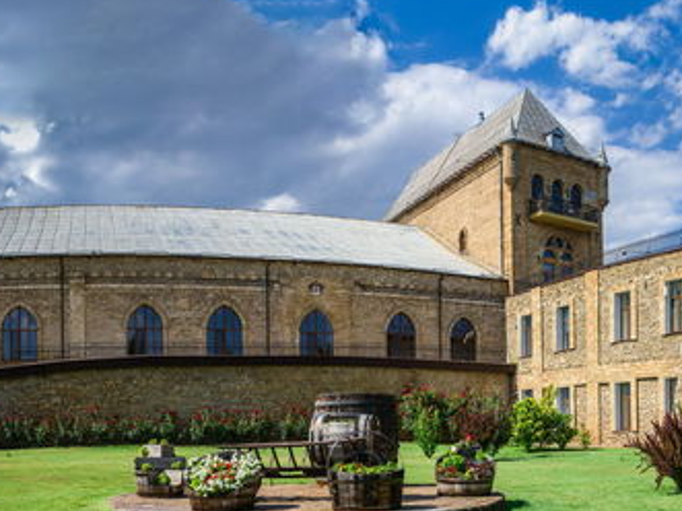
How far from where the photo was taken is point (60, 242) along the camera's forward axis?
37.2 m

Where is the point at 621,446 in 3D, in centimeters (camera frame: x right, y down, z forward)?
(888, 605, 3054)

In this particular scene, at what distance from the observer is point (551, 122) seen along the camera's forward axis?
46866mm

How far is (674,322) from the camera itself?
29.3 metres

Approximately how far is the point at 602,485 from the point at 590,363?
1654cm

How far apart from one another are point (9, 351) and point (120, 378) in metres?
7.40

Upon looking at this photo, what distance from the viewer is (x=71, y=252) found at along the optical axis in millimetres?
35664

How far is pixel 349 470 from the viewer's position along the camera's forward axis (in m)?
12.2

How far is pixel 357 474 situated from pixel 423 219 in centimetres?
3850

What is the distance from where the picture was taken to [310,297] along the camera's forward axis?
38.4 metres

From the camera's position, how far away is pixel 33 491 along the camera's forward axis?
16.5 meters

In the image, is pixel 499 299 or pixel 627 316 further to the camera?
pixel 499 299

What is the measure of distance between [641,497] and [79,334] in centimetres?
2510

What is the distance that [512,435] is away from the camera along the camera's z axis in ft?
89.0

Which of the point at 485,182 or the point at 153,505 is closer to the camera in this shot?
the point at 153,505

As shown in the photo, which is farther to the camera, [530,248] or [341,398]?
[530,248]

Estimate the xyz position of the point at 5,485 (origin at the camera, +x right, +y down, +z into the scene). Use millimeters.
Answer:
(-6182, 4229, 17527)

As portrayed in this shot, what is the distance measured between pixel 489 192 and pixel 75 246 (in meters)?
18.5

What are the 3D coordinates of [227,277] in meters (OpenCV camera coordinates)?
(-4.40, 0.84, 37.27)

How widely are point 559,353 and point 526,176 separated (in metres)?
10.7

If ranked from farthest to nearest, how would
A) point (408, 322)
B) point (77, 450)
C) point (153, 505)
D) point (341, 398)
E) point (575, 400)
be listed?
1. point (408, 322)
2. point (575, 400)
3. point (77, 450)
4. point (341, 398)
5. point (153, 505)

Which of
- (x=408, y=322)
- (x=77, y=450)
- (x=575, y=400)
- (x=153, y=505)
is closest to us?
(x=153, y=505)

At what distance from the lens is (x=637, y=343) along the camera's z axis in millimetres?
30592
